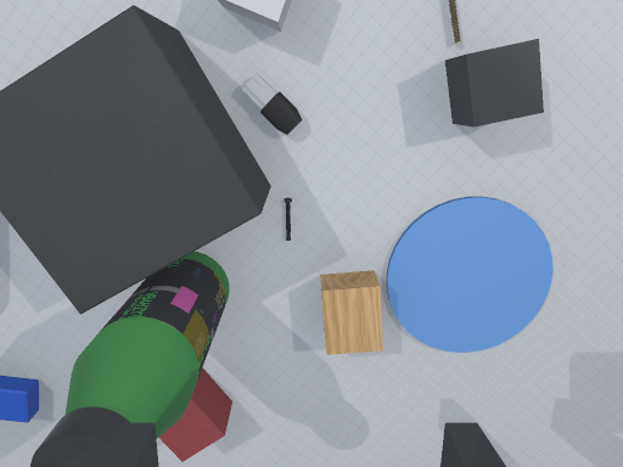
estimated depth of the cube near x=495, y=84: 23 cm
true distance the block near x=352, y=313 to the box near x=122, y=159: 15 cm
the bottle near x=140, y=361 distance from pixel x=0, y=76: 19 cm
camera range to the box near x=122, y=159: 20 cm
viewer distance to the plug near x=273, y=105: 25 cm
depth reading for the coaster near x=469, y=274: 29 cm
closer to camera (the bolt near x=287, y=218 vs the bottle near x=140, y=361): the bottle
less depth (pixel x=218, y=349 vs pixel x=173, y=291): pixel x=173, y=291
